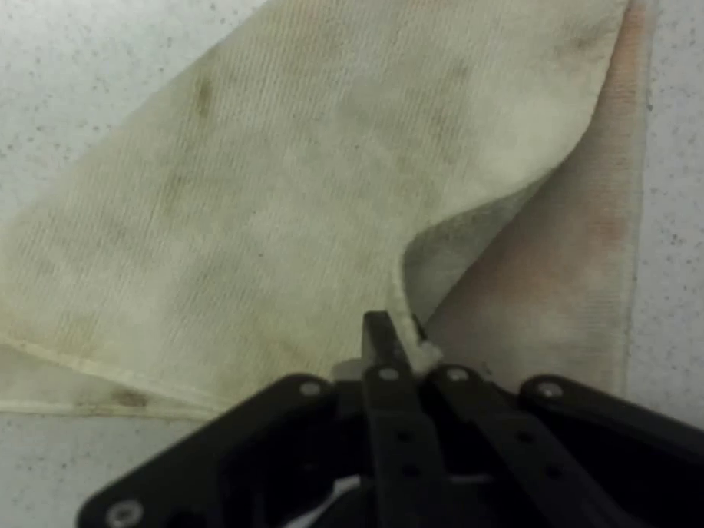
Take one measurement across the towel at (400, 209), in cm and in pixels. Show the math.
Real size ≈ 22.9 cm
Edges: (23, 209), (639, 209)
Size in the image = 639 - 23 = 616 px
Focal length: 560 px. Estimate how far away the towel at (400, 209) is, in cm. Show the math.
Distance = focal length * real size / size in the image = 560 * 22.9 / 616 = 20.8 cm
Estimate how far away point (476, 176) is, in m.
0.202
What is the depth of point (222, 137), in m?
0.205
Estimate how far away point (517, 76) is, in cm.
20.1
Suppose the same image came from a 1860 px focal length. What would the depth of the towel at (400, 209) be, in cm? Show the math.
Distance = focal length * real size / size in the image = 1860 * 22.9 / 616 = 69.1 cm
